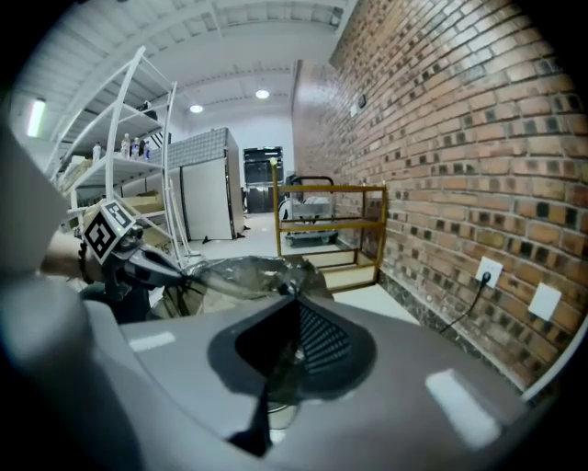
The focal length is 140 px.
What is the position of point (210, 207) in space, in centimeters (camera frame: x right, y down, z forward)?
(-138.8, -35.0, 203.2)

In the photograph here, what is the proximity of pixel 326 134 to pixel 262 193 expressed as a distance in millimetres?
3929

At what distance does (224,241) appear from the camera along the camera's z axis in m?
2.105

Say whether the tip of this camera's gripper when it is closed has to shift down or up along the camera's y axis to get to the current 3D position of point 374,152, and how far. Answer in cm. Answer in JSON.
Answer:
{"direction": "up", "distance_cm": 61.1}

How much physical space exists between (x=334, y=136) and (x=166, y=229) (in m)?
2.105

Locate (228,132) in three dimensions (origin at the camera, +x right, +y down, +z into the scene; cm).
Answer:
(-108.3, -154.5, 181.5)

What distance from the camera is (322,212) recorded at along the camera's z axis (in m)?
1.655

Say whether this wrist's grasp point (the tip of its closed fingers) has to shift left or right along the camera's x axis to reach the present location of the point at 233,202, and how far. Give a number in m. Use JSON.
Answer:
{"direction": "left", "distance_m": 1.046}

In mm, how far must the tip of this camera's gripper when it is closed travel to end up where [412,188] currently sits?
835

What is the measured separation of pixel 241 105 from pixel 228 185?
5293 millimetres

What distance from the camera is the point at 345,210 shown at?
1.430 metres

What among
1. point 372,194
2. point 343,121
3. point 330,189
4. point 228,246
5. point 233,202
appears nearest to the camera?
point 330,189

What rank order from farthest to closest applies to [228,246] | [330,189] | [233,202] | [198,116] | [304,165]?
1. [198,116]
2. [304,165]
3. [233,202]
4. [228,246]
5. [330,189]

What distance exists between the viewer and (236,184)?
236.5 cm

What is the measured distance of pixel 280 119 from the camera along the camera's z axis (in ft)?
15.507

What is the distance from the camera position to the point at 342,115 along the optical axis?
1.201m

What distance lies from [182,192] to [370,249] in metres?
2.838

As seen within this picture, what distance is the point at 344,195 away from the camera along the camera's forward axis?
4.686ft

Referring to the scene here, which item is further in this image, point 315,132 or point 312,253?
point 315,132

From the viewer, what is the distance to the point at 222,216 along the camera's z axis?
81.50 inches

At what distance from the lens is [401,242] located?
69.7 centimetres

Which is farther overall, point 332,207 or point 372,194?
point 332,207

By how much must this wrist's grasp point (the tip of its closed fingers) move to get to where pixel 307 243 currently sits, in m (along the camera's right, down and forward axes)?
(0.161, 0.147, 1.807)

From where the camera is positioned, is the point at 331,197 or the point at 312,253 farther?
the point at 331,197

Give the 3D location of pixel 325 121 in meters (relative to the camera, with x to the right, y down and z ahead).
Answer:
(0.421, -1.531, 1.672)

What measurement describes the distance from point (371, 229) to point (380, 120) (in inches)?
31.45

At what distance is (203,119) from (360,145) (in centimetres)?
705.3
